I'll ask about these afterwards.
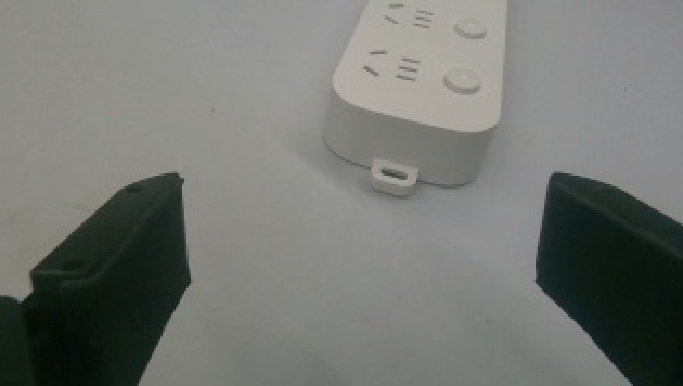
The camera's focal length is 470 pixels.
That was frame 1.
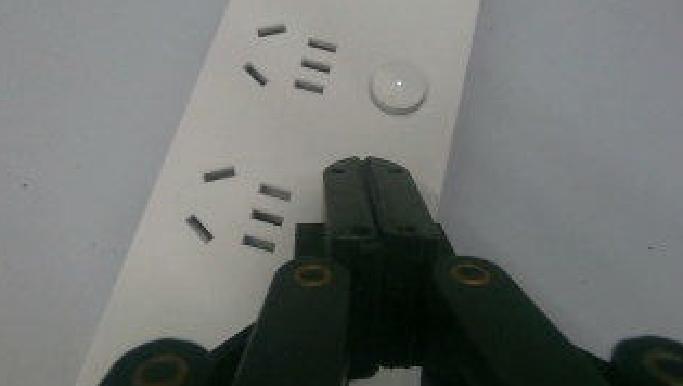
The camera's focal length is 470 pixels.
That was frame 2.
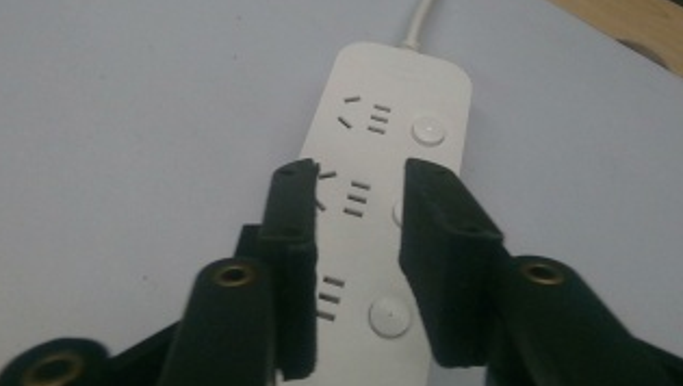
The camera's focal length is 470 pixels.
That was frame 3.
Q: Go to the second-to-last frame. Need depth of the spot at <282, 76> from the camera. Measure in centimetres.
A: Depth: 10.4cm.
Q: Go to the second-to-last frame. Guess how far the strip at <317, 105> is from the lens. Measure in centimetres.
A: 10.2cm from the camera.
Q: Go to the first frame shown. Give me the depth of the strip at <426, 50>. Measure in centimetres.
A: The strip at <426, 50> sits about 20.0cm away.
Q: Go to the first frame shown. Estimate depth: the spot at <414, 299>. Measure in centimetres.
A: 16.3cm, roughly.
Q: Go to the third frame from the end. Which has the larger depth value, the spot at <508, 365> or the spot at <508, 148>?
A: The spot at <508, 148> is more distant.
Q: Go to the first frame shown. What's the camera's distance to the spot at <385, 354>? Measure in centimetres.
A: I'd estimate 15.0cm.
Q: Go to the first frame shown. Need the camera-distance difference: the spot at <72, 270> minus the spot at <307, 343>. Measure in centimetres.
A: Looks like -8.8cm.
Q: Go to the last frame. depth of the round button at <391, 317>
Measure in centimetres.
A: I'd say 16.4cm.
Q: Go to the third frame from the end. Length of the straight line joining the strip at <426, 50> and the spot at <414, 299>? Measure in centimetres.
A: approx 10.4cm
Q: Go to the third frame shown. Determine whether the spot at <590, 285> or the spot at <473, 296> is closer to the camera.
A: the spot at <473, 296>
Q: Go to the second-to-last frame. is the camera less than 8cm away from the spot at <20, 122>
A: no
